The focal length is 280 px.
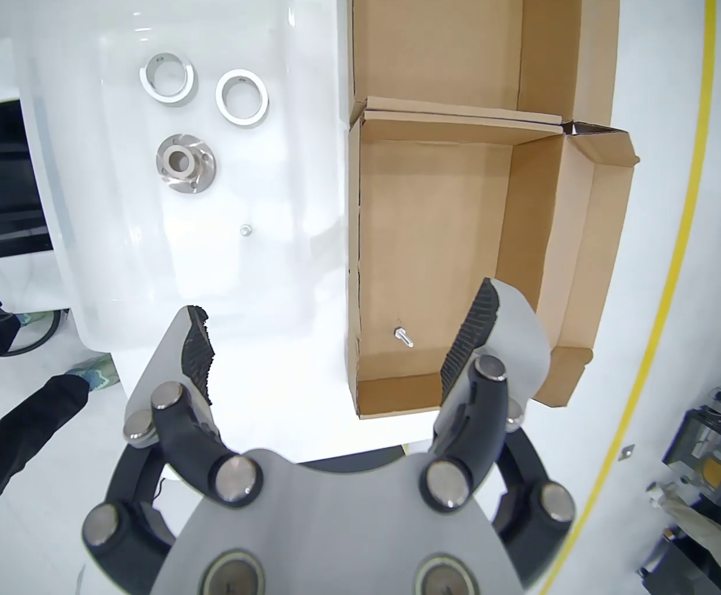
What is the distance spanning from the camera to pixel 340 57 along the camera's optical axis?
0.269 meters

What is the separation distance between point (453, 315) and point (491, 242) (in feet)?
0.359

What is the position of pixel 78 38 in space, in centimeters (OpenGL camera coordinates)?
(-25.9, 23.9, -21.2)

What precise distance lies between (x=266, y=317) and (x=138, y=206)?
0.177 metres

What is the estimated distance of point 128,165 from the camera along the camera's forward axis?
257mm

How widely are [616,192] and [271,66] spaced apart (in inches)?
20.31

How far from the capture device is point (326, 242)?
0.325 m

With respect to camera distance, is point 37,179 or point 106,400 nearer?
point 37,179

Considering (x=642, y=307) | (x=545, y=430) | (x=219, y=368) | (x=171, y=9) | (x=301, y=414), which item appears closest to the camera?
(x=171, y=9)

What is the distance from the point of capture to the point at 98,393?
3.358ft

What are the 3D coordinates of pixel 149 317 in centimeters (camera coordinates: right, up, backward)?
(-24.5, -2.3, -30.8)

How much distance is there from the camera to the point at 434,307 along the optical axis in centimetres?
38.2

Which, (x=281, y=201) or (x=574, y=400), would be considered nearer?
(x=281, y=201)

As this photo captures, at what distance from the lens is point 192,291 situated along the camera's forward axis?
0.309 m

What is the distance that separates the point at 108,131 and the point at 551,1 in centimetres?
46.8

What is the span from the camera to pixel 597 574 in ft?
8.185

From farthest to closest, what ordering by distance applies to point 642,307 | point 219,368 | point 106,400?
point 642,307 > point 106,400 > point 219,368

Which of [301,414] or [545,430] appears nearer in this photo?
[301,414]

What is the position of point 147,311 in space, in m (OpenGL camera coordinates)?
(-0.246, -0.017, -0.306)

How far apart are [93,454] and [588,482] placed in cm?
288.4

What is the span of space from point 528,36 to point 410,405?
1.461 feet

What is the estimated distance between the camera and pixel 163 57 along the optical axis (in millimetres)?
233

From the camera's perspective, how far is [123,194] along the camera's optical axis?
263 millimetres
